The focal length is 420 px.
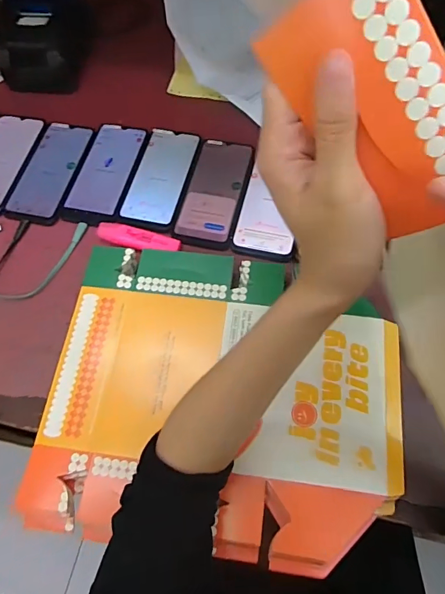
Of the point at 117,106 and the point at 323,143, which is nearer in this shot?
the point at 323,143

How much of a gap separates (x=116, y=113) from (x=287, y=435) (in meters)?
0.51

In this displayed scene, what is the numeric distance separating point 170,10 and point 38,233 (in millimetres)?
360

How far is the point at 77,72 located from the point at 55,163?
18.0 cm

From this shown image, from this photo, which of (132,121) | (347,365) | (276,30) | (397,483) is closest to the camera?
(276,30)

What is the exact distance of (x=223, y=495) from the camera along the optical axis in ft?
1.25

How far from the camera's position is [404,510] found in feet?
1.29

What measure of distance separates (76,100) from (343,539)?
664 millimetres

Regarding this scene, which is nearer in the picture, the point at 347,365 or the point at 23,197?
the point at 347,365

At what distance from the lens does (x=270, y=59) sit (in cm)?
17.1

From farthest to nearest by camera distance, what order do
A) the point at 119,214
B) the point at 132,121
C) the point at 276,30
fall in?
the point at 132,121 → the point at 119,214 → the point at 276,30

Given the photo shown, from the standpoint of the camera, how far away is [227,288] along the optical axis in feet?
1.54

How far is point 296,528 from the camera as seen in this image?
14.81 inches

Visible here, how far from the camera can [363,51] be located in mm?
159

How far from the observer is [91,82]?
650mm

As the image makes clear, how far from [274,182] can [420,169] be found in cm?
6.1

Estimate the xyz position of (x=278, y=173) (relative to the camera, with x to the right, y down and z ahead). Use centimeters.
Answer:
(2.5, -5.5, 18.7)

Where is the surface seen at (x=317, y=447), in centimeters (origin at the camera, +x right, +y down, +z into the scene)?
(9.0, 14.3, 39.8)

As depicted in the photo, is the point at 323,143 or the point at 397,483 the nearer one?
the point at 323,143

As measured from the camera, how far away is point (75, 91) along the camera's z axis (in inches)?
25.33

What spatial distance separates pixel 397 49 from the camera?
6.16 inches

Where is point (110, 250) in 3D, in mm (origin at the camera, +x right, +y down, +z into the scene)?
(-132, -55, 497)
